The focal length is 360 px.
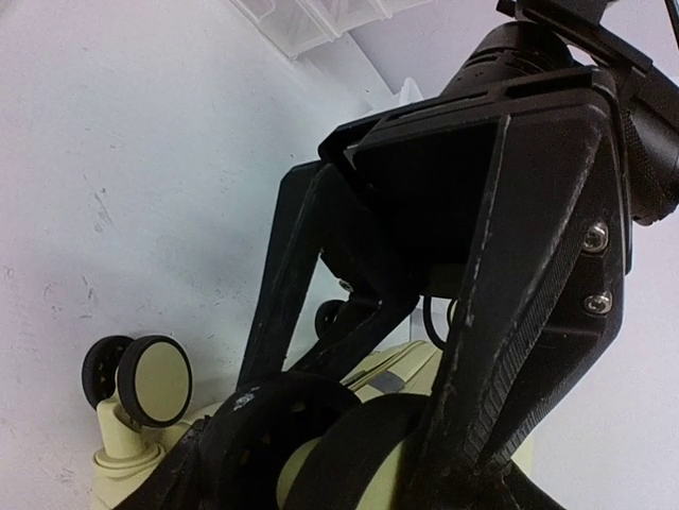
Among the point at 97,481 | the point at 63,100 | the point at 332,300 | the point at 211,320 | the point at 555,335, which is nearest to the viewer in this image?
the point at 555,335

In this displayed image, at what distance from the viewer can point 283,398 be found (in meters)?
0.09

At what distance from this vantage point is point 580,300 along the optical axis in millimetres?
71

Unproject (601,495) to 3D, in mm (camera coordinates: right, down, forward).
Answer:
(433, 385, 388)

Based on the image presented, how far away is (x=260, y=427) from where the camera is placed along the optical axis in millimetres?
84

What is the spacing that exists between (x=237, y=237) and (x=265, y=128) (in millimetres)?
129

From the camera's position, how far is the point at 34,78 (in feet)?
0.54

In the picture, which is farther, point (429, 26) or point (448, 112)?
point (429, 26)

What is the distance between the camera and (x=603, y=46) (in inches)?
4.09

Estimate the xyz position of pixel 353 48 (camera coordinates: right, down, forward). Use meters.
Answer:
(0.039, -0.381, 0.597)

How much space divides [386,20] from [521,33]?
0.55 m

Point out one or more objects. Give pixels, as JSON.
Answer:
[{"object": "black-and-cream wheel", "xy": [350, 457]}]

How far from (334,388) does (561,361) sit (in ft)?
0.21

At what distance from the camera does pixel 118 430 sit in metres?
0.16

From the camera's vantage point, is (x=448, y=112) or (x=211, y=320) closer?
(x=448, y=112)

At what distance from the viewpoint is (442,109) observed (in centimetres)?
8.7

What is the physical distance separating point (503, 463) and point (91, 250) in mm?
242

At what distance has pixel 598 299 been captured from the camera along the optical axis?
0.222 ft
